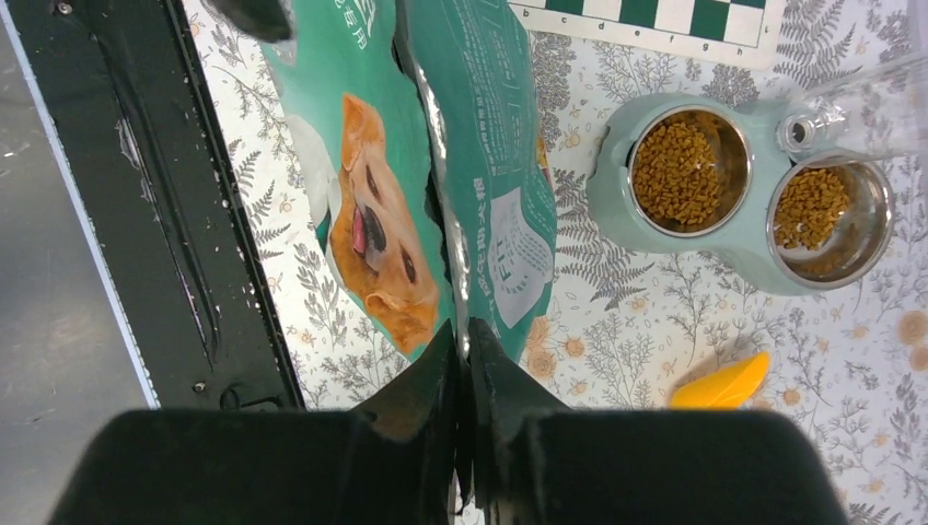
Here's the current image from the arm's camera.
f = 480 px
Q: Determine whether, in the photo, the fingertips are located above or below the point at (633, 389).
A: Above.
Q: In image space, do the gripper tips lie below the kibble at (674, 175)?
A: Yes.
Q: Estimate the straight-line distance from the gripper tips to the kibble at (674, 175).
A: About 37.9 cm.
